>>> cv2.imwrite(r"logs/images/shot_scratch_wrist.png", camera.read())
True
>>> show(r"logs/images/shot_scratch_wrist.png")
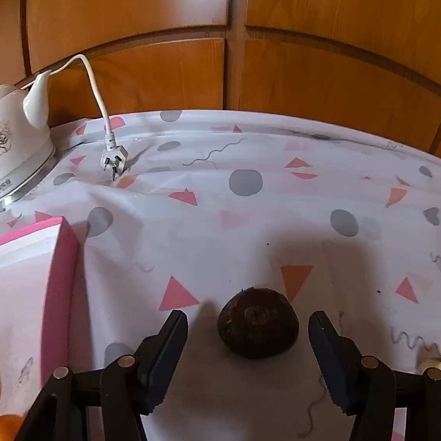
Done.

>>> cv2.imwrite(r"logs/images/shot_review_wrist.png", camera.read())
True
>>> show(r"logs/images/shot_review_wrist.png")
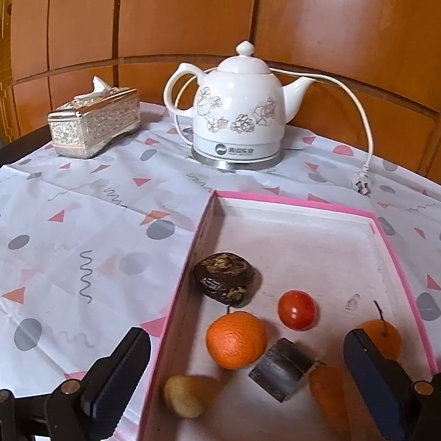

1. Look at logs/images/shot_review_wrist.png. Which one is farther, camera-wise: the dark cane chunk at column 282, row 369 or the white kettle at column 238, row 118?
white kettle
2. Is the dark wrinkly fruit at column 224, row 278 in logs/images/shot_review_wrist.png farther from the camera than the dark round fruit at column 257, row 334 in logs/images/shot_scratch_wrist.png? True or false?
true
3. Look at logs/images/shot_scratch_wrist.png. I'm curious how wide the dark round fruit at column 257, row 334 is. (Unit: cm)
4
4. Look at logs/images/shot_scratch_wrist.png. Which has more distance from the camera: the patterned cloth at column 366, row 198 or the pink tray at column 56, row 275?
patterned cloth
